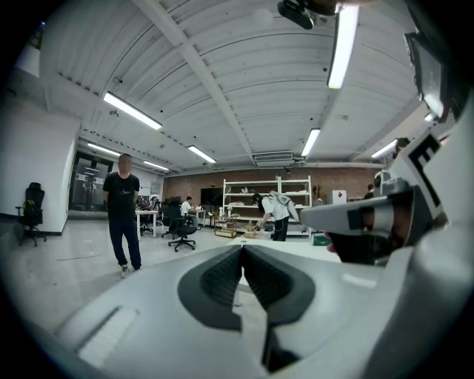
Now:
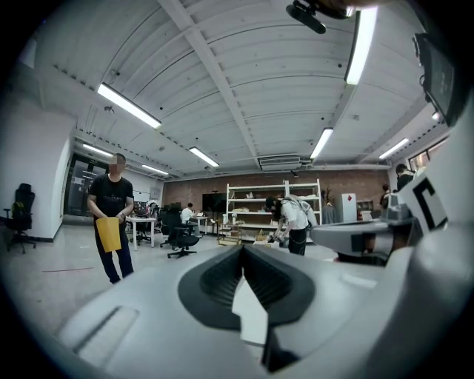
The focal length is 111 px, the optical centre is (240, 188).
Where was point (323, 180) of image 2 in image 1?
[316, 176]
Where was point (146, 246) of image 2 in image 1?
[148, 236]
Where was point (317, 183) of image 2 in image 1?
[308, 180]
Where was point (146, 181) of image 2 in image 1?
[147, 176]
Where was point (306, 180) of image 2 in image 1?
[298, 177]
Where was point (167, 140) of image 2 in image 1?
[167, 138]
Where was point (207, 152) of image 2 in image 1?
[204, 150]
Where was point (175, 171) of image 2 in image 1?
[175, 166]
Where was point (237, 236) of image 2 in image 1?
[232, 228]
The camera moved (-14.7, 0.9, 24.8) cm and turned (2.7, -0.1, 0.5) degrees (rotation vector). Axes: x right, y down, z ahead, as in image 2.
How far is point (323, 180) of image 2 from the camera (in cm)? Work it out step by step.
In image 1: (316, 176)
Lens distortion: too large to triangulate
Estimated depth ≈ 341.3 cm
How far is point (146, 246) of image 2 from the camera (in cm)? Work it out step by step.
In image 1: (148, 236)
Lens distortion: too large to triangulate
Estimated depth ≈ 213.3 cm
